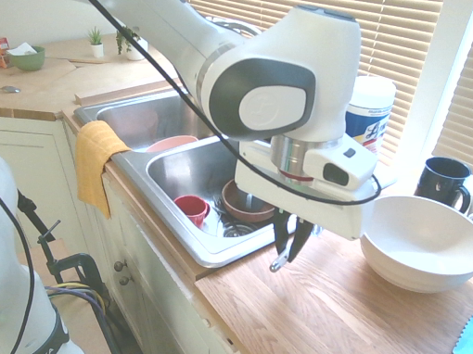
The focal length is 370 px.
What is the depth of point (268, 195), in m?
0.522
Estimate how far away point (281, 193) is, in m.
0.504
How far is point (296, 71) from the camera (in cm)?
35.3
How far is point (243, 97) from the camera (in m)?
0.346
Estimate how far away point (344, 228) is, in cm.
45.9
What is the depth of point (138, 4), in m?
0.379
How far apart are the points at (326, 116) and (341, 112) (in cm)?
2.0
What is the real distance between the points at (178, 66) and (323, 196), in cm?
23.8
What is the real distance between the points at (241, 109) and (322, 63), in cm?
9.5
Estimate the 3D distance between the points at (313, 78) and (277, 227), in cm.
24.5
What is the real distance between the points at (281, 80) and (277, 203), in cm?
20.9
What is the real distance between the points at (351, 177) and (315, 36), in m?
0.151
